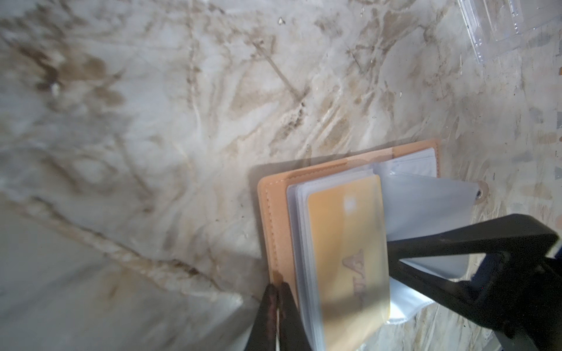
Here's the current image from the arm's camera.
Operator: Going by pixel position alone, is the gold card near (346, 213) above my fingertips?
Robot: yes
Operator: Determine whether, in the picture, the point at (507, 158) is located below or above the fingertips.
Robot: above
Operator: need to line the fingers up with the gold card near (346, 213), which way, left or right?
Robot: right
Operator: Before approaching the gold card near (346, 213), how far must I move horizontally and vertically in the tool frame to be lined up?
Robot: 33 millimeters right and 32 millimeters up
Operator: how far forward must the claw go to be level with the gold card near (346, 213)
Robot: approximately 17 millimeters
